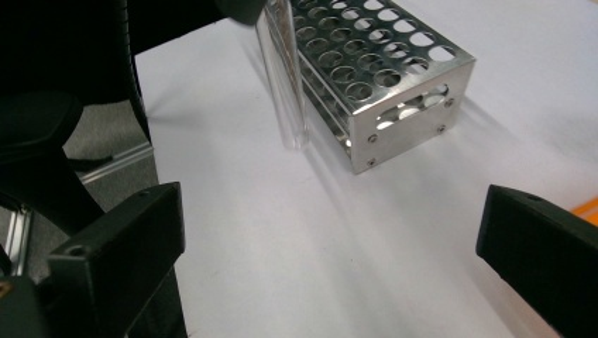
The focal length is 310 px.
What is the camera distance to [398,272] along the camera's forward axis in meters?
0.22

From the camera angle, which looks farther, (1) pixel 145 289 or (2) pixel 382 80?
(2) pixel 382 80

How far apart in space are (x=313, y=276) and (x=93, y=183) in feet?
4.41

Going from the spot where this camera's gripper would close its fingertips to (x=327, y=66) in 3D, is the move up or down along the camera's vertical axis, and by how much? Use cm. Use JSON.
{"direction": "up", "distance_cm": 9.0}

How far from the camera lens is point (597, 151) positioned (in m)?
0.24

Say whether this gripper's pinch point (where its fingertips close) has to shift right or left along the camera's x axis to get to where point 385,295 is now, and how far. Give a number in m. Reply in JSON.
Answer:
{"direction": "right", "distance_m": 0.051}

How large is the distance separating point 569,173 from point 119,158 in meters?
1.45

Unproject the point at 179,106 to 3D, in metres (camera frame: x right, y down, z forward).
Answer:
(-0.142, -0.077, 0.367)

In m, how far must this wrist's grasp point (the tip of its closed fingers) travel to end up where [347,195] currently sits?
0.15

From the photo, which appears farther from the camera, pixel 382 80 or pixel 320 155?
pixel 320 155

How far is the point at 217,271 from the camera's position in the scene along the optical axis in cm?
24.2

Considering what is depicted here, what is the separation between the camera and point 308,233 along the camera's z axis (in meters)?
0.25

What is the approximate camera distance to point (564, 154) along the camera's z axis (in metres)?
0.24

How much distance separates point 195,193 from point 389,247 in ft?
0.59

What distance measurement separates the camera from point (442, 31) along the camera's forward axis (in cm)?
35.3

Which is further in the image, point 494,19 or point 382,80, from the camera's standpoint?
point 494,19

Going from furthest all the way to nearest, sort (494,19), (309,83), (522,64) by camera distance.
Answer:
1. (494,19)
2. (522,64)
3. (309,83)

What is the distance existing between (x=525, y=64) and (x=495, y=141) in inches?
4.23

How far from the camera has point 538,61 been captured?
0.30 metres

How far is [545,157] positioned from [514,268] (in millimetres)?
219

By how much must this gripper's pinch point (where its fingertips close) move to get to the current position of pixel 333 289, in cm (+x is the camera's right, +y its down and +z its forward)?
(1.6, 7.7, 10.6)

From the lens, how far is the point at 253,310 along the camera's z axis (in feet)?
0.72

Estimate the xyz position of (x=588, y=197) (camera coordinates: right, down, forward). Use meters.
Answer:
(0.209, 0.020, 0.218)

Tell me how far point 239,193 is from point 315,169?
0.07 metres

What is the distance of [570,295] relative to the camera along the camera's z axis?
6.5 cm

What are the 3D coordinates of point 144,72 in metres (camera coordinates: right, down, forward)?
(-0.213, -0.136, 0.423)

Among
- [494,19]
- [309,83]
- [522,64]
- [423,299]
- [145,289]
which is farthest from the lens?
[494,19]
